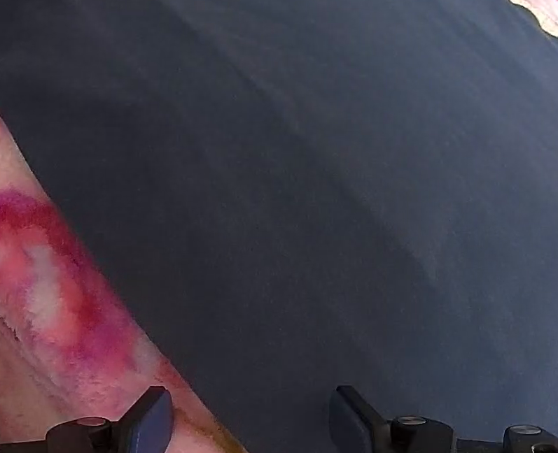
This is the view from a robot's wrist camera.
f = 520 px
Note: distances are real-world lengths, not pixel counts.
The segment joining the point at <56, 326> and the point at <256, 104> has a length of one hundred twenty-five millimetres.
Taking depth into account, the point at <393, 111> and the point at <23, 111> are one hundred eighty millimetres apart.
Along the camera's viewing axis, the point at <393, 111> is two hundred sixty-seven millimetres out.
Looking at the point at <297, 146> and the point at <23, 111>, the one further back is the point at <297, 146>.
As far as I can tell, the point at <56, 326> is one hundred forty-nine millimetres from the camera.
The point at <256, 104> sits two hundred twenty-two millimetres from the camera.
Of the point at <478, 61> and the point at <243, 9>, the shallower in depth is the point at <243, 9>.
